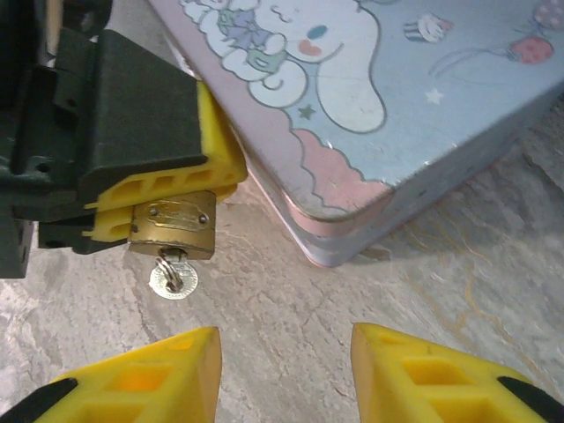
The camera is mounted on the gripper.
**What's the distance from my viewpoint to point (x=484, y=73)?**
Roughly 0.117 metres.

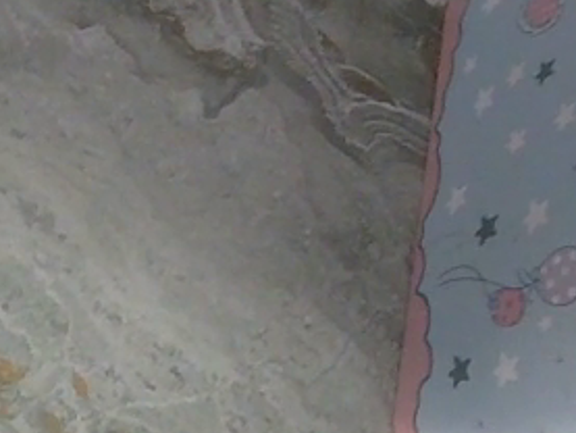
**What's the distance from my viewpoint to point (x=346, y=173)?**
Roughly 0.190 metres.

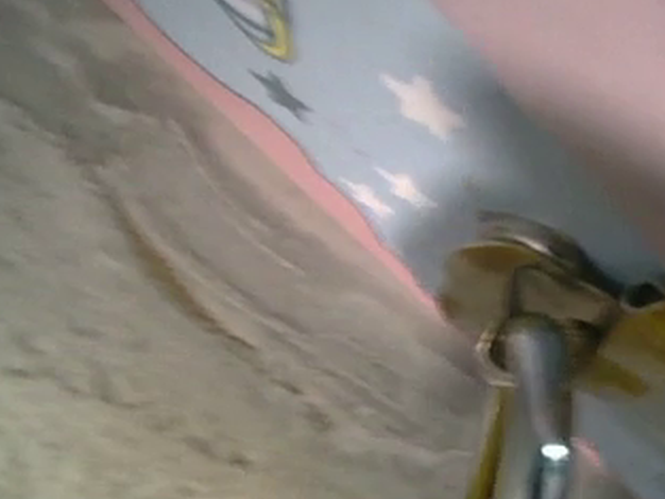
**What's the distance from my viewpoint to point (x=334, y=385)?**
Roughly 0.109 metres.

